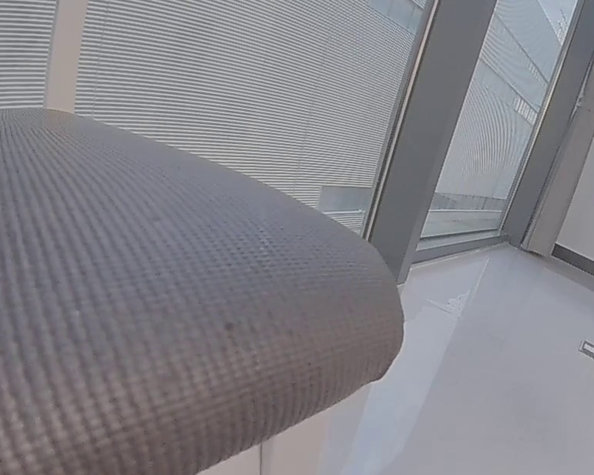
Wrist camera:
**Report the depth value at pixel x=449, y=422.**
660mm

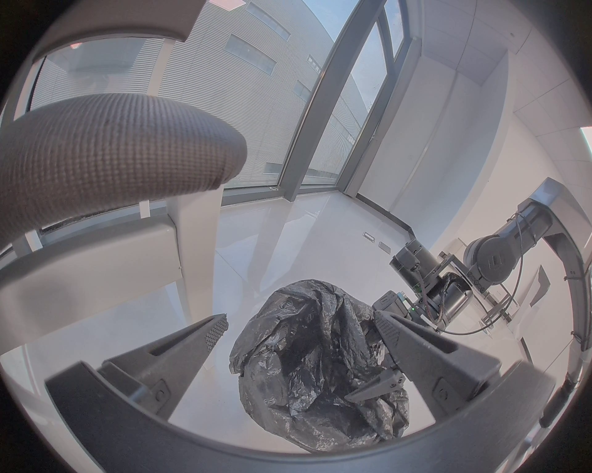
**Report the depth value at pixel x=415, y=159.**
1740mm

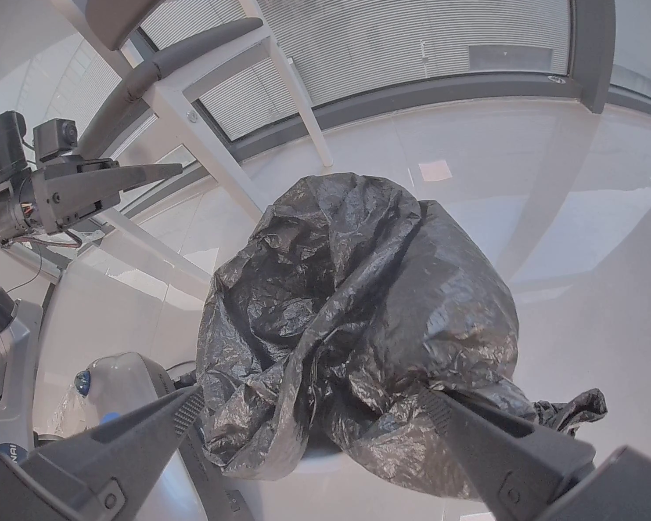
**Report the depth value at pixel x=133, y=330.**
638mm

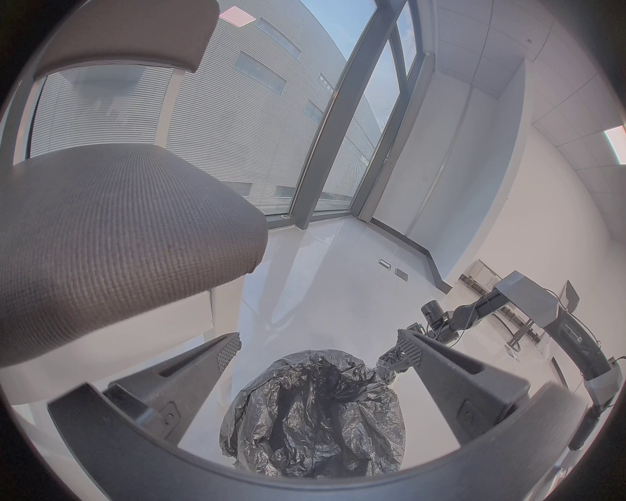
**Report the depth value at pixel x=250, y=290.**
617mm

